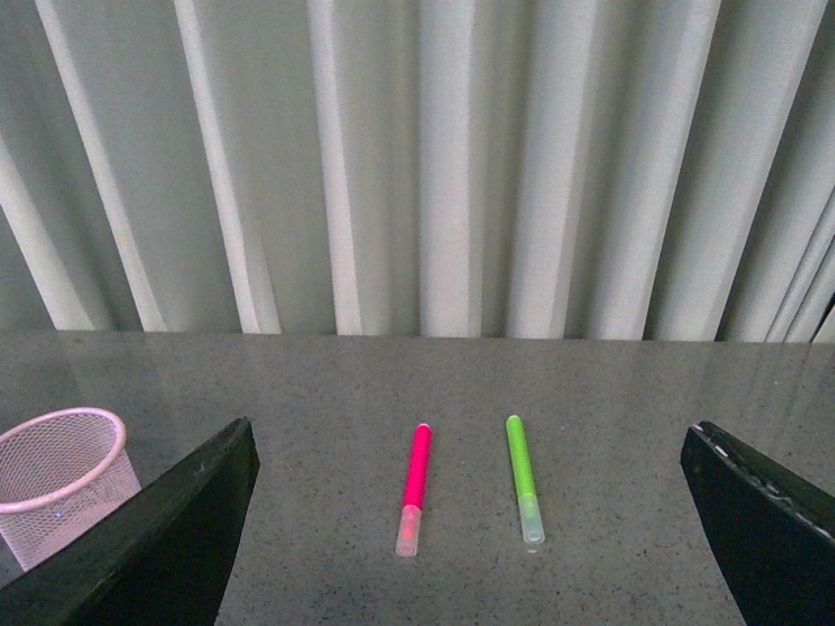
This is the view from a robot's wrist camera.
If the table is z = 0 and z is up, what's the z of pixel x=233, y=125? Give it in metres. approximately 0.256 metres
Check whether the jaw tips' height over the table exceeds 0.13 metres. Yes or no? yes
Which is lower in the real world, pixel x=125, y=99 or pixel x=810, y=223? pixel x=810, y=223
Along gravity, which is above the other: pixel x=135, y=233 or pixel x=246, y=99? pixel x=246, y=99
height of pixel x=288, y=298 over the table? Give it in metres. approximately 0.038 metres
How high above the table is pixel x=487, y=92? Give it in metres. approximately 0.283 metres
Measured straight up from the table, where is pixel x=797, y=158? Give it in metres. approximately 0.221 metres
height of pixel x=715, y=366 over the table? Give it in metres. approximately 0.000 metres
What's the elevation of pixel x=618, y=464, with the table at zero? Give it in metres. approximately 0.000 metres
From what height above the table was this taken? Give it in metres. approximately 0.333 metres
